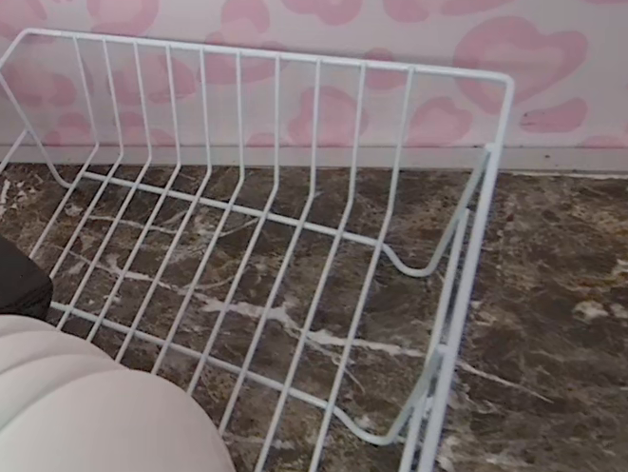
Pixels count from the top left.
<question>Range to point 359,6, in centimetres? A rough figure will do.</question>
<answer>46 centimetres.</answer>
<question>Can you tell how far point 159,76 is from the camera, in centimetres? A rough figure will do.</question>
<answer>50 centimetres.</answer>
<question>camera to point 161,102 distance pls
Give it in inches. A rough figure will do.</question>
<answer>20 inches.</answer>
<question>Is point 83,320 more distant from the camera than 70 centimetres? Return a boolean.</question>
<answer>False</answer>
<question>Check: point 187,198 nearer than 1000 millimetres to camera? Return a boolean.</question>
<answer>True</answer>
